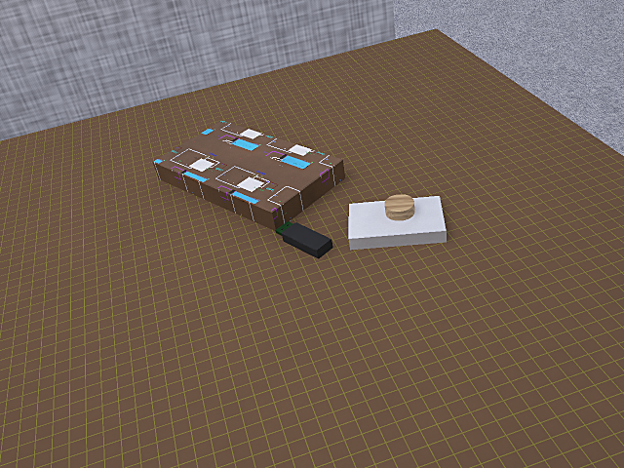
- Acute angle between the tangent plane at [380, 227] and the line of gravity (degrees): 90
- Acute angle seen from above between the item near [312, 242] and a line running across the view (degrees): 44
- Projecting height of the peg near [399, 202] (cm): 1
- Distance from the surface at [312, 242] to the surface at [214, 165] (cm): 14
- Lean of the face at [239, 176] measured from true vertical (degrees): 90
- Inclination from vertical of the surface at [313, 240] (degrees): 90
